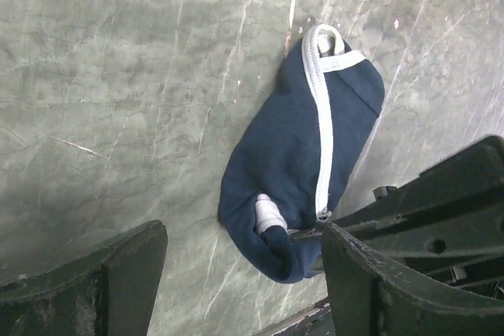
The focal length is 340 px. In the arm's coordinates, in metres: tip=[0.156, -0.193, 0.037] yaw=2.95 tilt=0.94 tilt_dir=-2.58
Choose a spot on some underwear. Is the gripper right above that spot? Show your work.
Underwear: at (292, 154)
Where the gripper would land: (203, 209)
Error right in the image: about 0.044 m
Error up in the image: about 0.026 m
Image right, in the arm's axes = (cos(yaw), sin(yaw)) = (cos(2.95), sin(2.95)) = (-0.982, 0.190)
Image up, in the arm's axes = (-sin(yaw), cos(yaw)) = (-0.190, -0.982)
Move = error right * image right + error up * image up = 0.044 * (-0.982, 0.190) + 0.026 * (-0.190, -0.982) = (-0.048, -0.017) m
New position = tip + move = (0.156, -0.193) + (-0.048, -0.017) = (0.108, -0.210) m
Length of the move = sqrt((-0.048)^2 + (-0.017)^2) = 0.051 m
Lined up (within 0.02 m)? 0.051 >= 0.02, so no
